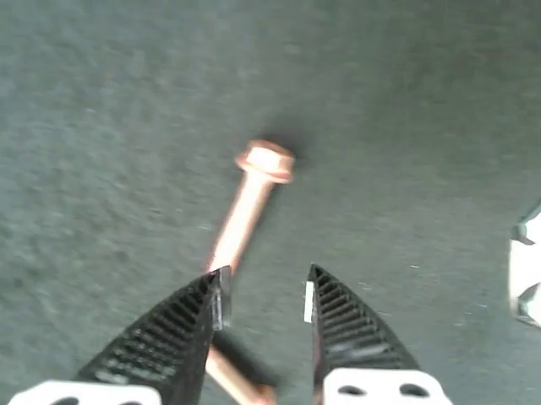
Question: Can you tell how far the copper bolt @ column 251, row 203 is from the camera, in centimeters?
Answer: 15.5 cm.

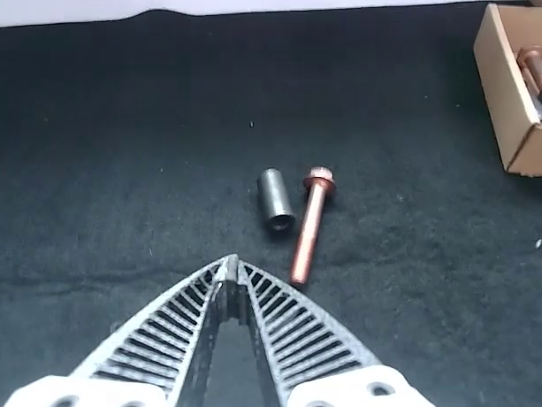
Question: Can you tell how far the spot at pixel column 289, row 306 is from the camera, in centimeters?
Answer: 10.3 cm.

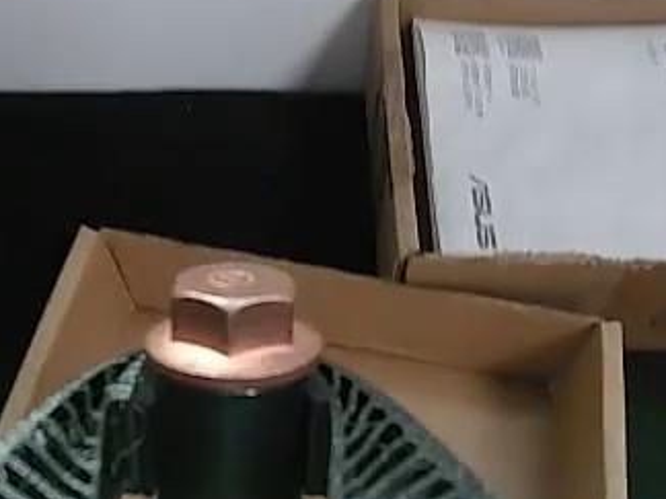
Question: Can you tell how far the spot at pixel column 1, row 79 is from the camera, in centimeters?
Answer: 37.9 cm.

